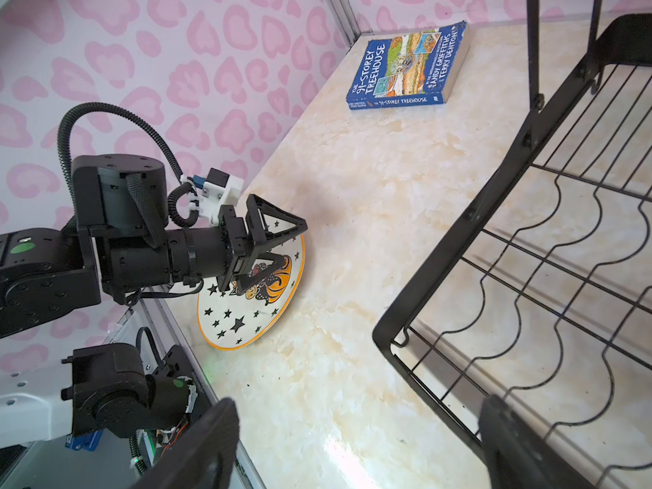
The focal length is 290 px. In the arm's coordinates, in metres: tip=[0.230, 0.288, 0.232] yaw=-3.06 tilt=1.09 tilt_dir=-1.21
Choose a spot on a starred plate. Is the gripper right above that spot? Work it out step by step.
Starred plate: pixel (235, 323)
Going straight down, the gripper lands at: (467, 429)
Offset right in the image ~ -0.316 m
Offset up in the image ~ 0.138 m
Image right, in the arm's axes = (cos(yaw), sin(yaw)) = (cos(-3.06), sin(-3.06)) = (-0.997, -0.082)
Image up, in the arm's axes = (-sin(yaw), cos(yaw)) = (0.082, -0.997)
Move = offset right * image right + offset up * image up = -0.316 * (-0.997, -0.082) + 0.138 * (0.082, -0.997) = (0.326, -0.112) m
Target = tip + move = (0.230, 0.288) + (0.326, -0.112) = (0.556, 0.176) m
Length of the move = sqrt(0.326**2 + (-0.112)**2) = 0.345 m
Lined up (within 0.02 m)? 0.345 >= 0.02, so no
